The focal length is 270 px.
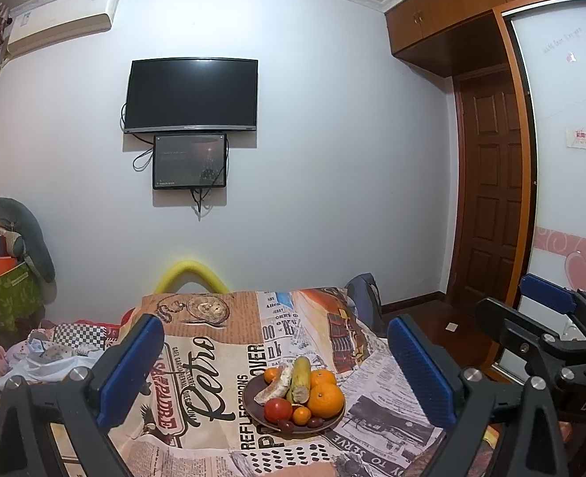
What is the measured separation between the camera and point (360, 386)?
49.5 centimetres

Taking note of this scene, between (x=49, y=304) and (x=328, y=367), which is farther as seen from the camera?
(x=49, y=304)

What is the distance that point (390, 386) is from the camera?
0.490 metres

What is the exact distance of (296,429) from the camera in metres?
0.372

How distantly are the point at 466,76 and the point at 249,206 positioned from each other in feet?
6.902

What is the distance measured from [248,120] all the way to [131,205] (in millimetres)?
793

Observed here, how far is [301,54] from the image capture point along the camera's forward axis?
1.445m

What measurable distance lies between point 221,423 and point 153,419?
11.9 centimetres

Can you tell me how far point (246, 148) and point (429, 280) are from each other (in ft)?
6.100

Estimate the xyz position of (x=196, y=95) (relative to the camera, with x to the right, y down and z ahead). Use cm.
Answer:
(-50.1, -76.1, 123.8)

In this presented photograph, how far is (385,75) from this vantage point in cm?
166.8

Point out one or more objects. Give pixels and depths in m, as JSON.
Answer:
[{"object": "yellow-green banana", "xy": [301, 378], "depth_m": 0.438}, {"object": "dark round plate", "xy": [252, 411], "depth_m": 0.398}, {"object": "red tomato", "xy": [277, 410], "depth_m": 0.383}, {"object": "newspaper-print cloth", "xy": [206, 365], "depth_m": 0.533}, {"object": "brown door", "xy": [493, 201], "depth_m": 1.662}, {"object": "TV", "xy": [191, 95], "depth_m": 1.227}]

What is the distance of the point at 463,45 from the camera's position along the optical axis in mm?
1230

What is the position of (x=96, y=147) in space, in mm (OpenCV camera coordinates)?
(-1077, -507, 1151)

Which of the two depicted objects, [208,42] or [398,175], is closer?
[208,42]

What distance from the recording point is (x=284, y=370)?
0.483 m

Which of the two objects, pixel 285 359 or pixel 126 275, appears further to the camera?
pixel 126 275

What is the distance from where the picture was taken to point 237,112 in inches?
52.49
